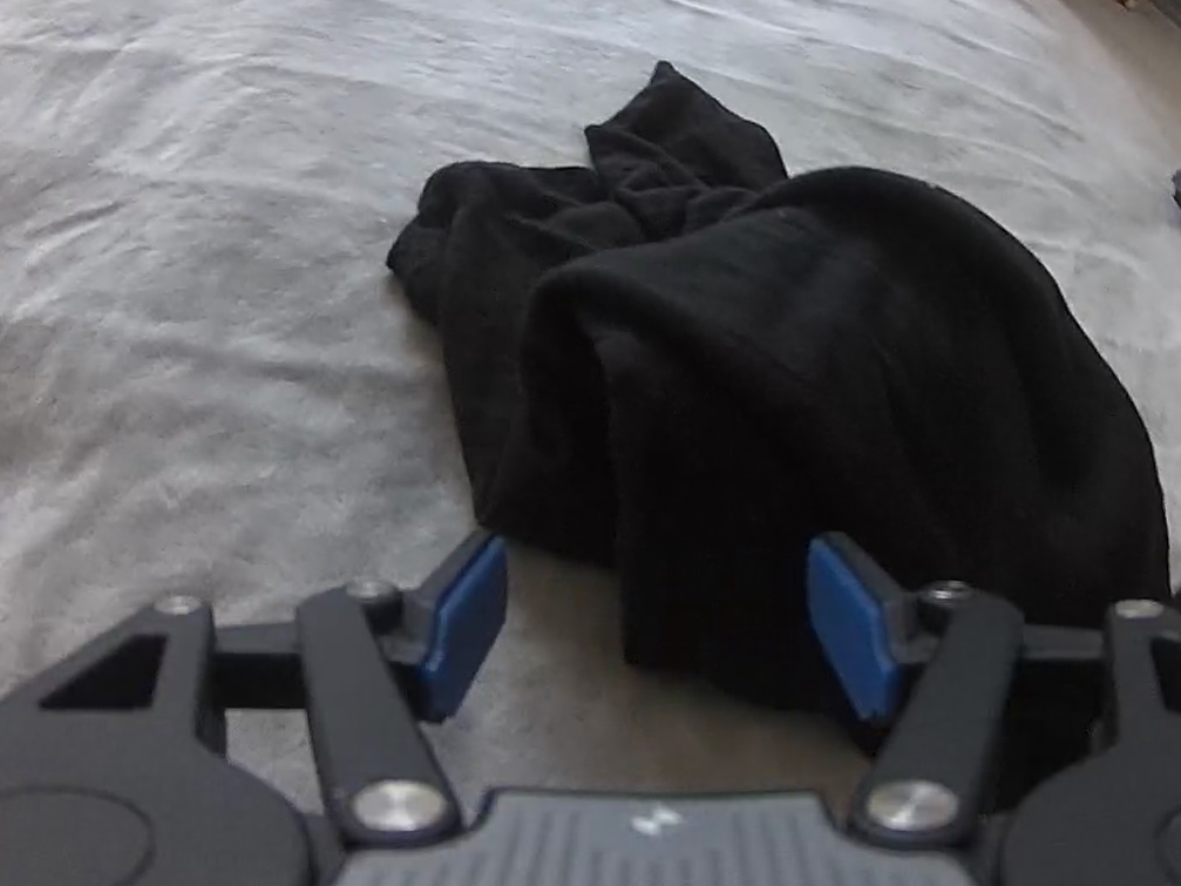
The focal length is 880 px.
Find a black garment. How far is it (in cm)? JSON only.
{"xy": [700, 356], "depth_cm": 16.2}
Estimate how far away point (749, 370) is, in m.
0.160
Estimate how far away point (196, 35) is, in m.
0.258
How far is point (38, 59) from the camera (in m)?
0.223
